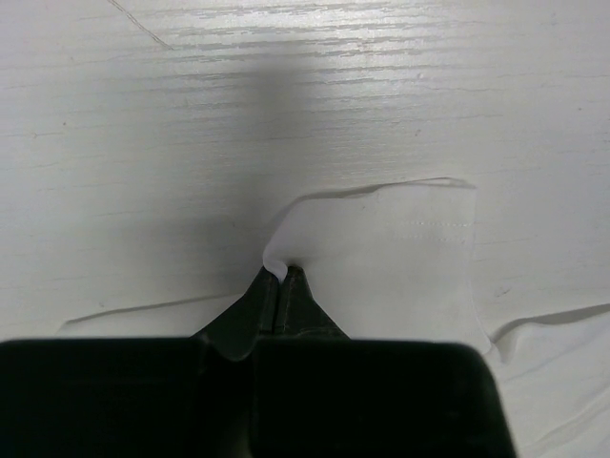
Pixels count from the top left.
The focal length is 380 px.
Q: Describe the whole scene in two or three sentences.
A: A dark gripper reaches in from the bottom of the view, with its pointed tips pinching a fold of thin white fabric. The fabric lies on a pale surface with a wood-grain texture, and more white fabric is visible at the lower right. Soft shadows fall across the surface.
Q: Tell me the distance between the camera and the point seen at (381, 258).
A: 15 cm
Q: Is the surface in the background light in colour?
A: Yes, it is
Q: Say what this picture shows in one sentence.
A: A black gripper is holding a bit of white fabric over a whitish, wood-grained surface.
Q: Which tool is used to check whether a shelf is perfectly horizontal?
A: A spirit level
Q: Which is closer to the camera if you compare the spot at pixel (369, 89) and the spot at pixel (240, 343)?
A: the spot at pixel (240, 343)
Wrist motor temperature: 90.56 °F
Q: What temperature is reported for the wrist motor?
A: 90.56 °F
